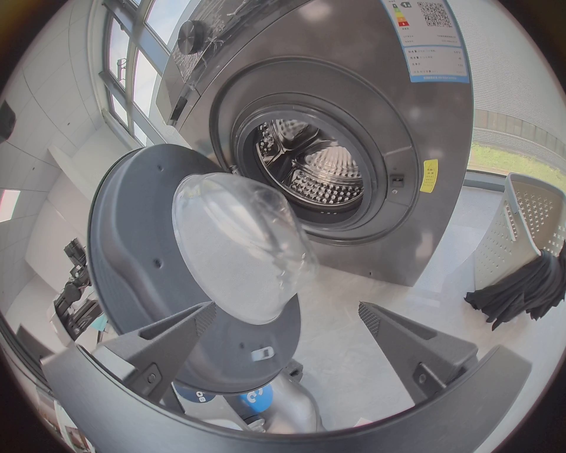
**Question:** Does the spot at x=360, y=357 sit beyond the 0.62 m mark from the camera? (yes/no)
**Answer:** No

**Question:** Tell me whether the spot at x=318, y=295 is closer to the camera than the spot at x=396, y=161. (yes/no)
**Answer:** No

**Question:** At what distance from the camera does the spot at x=318, y=319 appear?
**Answer:** 0.51 m

**Question:** the spot at x=331, y=271 or the spot at x=336, y=100 nearer to camera
**Answer:** The spot at x=336, y=100

**Question:** Give me the depth of the spot at x=317, y=321.
**Answer:** 0.51 m

